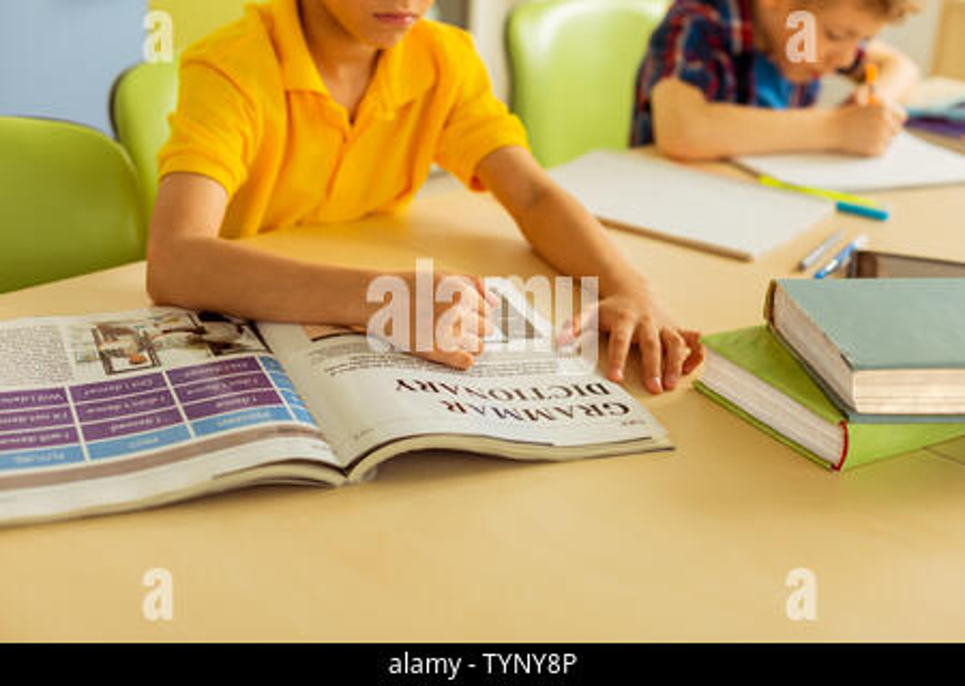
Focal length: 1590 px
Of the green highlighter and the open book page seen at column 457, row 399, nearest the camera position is the open book page.
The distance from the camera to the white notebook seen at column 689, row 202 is 49.7 in.
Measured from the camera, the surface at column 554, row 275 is 44.5 in away.
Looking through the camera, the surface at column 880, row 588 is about 31.7 in away.
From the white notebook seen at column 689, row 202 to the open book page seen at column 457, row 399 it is 17.1 in.
